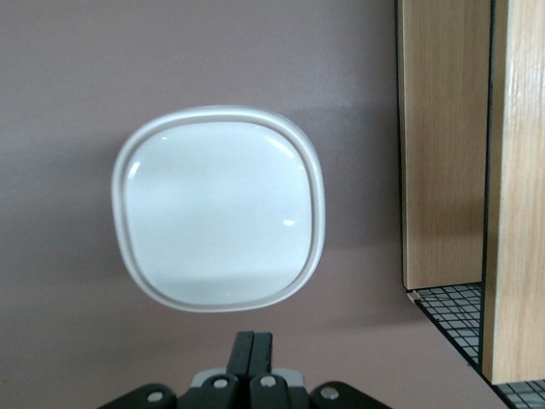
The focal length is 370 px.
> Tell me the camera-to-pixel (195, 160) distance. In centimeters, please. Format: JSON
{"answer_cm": 22.4}
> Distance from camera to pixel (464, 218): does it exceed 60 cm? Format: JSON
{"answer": false}
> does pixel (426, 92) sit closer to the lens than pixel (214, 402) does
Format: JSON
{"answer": false}
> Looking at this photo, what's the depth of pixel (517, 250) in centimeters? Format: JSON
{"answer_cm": 21.5}
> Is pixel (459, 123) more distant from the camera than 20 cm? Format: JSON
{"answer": true}
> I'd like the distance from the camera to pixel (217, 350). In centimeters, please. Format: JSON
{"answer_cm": 40.1}
